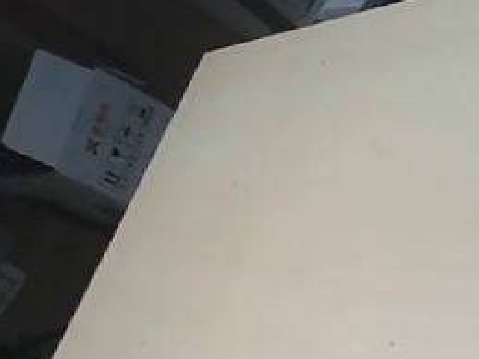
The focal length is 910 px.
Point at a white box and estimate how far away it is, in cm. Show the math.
Location: (78, 121)
Edge pixels: (56, 200), (107, 73)
Size in the image = sqrt((107 - 56)^2 + (200 - 73)^2) = 137 px
True size: about 25.8 cm
Depth = focal length * true size / size in the image = 910 * 25.8 / 137 = 171.4 cm
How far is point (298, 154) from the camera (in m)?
0.728
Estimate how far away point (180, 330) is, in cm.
76.1
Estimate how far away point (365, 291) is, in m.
0.577
